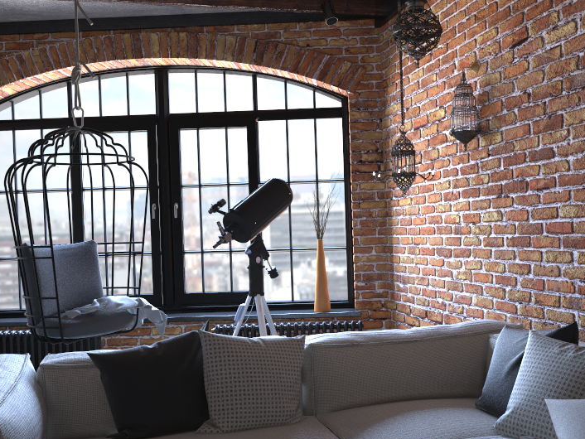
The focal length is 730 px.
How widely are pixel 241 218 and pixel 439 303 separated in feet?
4.32

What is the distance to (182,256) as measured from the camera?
572 cm

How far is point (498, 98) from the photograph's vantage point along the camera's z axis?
12.2 ft

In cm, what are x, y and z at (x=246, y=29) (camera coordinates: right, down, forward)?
(-33, -139, 545)

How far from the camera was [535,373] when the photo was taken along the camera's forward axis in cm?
241

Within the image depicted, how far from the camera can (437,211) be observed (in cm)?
446

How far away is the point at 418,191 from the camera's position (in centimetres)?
474

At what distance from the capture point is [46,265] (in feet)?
13.4

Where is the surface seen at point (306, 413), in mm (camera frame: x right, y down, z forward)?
(58, 823, 3089)

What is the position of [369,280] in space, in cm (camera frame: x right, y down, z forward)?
(57, 45, 535)

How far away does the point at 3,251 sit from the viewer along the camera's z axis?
40988 mm

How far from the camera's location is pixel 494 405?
105 inches

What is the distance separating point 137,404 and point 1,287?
41315 mm

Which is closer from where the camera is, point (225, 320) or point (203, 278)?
point (225, 320)

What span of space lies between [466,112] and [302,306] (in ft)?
7.54

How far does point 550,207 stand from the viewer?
3277mm

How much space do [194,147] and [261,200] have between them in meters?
39.3

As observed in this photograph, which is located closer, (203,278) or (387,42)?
(387,42)

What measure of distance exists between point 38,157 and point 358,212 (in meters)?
2.35

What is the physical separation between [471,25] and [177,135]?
259 cm

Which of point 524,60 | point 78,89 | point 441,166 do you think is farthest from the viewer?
point 441,166

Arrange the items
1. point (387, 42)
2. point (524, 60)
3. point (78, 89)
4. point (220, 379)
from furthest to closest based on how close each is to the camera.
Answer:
point (387, 42) > point (78, 89) > point (524, 60) > point (220, 379)

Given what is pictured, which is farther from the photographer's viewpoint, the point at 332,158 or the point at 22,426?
the point at 332,158
